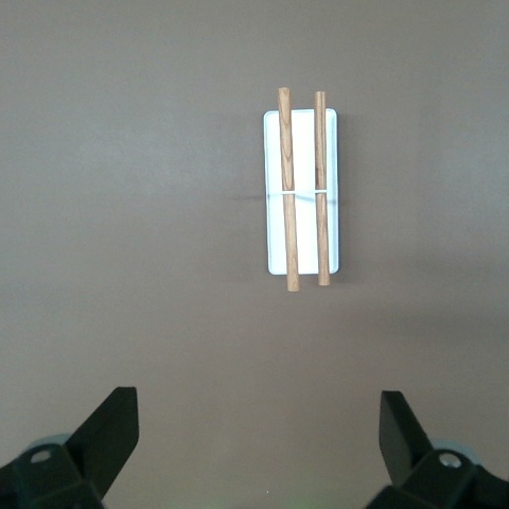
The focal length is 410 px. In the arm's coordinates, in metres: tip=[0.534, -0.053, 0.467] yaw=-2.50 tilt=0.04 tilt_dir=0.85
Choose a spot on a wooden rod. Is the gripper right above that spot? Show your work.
Wooden rod: at (283, 94)
Going straight down, the gripper lands at: (289, 282)
Gap right in the image: about -0.002 m
Gap up in the image: about 0.221 m
Image right, in the arm's axes = (cos(yaw), sin(yaw)) = (cos(-2.50), sin(-2.50)) = (-0.801, -0.598)
Image up, in the arm's axes = (-sin(yaw), cos(yaw)) = (0.598, -0.801)
Move = gap right * image right + gap up * image up = -0.002 * (-0.801, -0.598) + 0.221 * (0.598, -0.801) = (0.134, -0.176) m
Target = tip + move = (0.534, -0.053) + (0.134, -0.176) = (0.668, -0.229) m
Distance to move = sqrt(0.134^2 + (-0.176)^2) = 0.221 m
Lined up (within 0.02 m)? 0.221 >= 0.02, so no
